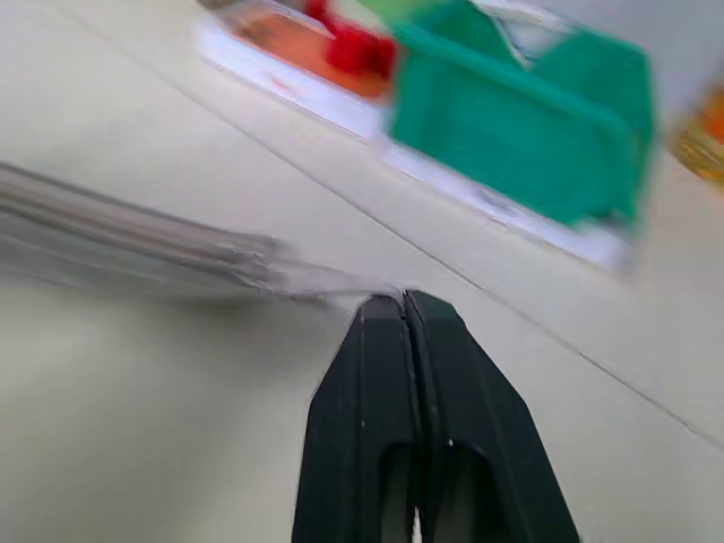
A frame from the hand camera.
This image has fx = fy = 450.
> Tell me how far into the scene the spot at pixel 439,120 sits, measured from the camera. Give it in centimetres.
28.6 centimetres
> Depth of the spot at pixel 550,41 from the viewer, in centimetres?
32.2 centimetres
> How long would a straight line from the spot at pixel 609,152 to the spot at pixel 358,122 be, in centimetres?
17.4 centimetres
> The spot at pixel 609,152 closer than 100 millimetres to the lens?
no
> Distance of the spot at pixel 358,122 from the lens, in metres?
0.341 metres
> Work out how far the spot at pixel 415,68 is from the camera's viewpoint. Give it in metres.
0.269 metres
